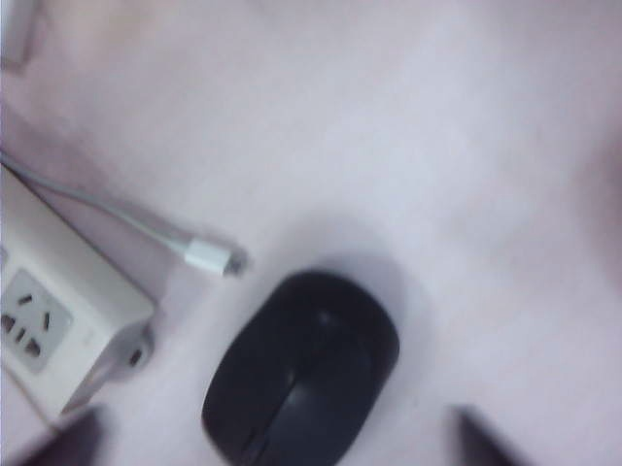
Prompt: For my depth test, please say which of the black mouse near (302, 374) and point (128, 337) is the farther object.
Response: point (128, 337)

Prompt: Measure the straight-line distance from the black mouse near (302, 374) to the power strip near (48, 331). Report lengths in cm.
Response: 11.5

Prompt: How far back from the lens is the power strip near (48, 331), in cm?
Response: 19.1

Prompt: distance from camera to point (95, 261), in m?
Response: 0.208

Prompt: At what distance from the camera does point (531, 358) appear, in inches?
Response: 6.9

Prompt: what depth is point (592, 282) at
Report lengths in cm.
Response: 16.9

